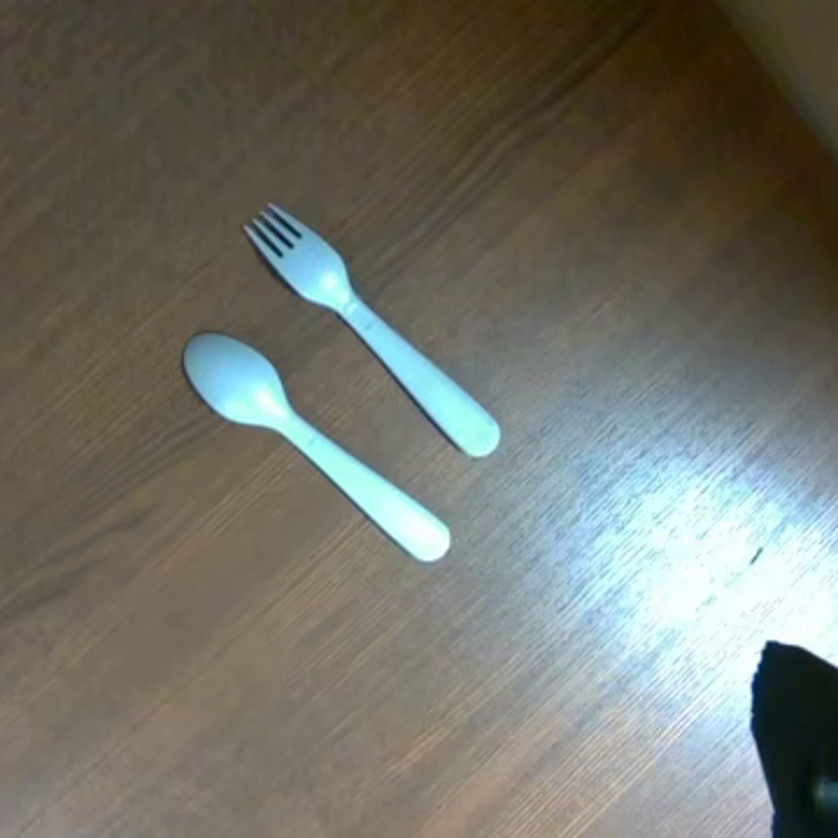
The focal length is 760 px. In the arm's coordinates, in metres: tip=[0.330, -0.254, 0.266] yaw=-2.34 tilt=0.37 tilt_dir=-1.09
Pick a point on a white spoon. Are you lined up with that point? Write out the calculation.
White spoon: at (233, 375)
Spot straight below the gripper: (282, 446)
Gap right in the image ≈ -0.022 m
Gap up in the image ≈ 0.034 m
Image right, in the arm's axes = (cos(yaw), sin(yaw)) = (cos(-2.34), sin(-2.34)) = (-0.696, -0.718)
Image up, in the arm's axes = (-sin(yaw), cos(yaw)) = (0.718, -0.696)
Move = gap right × image right + gap up × image up = -0.022 × (-0.696, -0.718) + 0.034 × (0.718, -0.696) = (0.040, -0.008) m
Goal = tip + move = (0.330, -0.254) + (0.040, -0.008) = (0.370, -0.262) m
Length of the move = √(0.040² + (-0.008)²) = 0.041 m
Lined up (within 0.02 m)? 0.041 ≥ 0.02, so no
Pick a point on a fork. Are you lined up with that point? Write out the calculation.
Fork: at (292, 245)
Spot straight below the gripper: (282, 446)
Gap right in the image ≈ 0.004 m
Gap up in the image ≈ 0.095 m
Image right, in the arm's axes = (cos(yaw), sin(yaw)) = (cos(-2.34), sin(-2.34)) = (-0.696, -0.718)
Image up, in the arm's axes = (-sin(yaw), cos(yaw)) = (0.718, -0.696)
Move = gap right × image right + gap up × image up = 0.004 × (-0.696, -0.718) + 0.095 × (0.718, -0.696) = (0.065, -0.069) m
Goal = tip + move = (0.330, -0.254) + (0.065, -0.069) = (0.395, -0.323) m
Length of the move = √(0.065² + (-0.069)²) = 0.095 m
Lined up (within 0.02 m)? 0.095 ≥ 0.02, so no
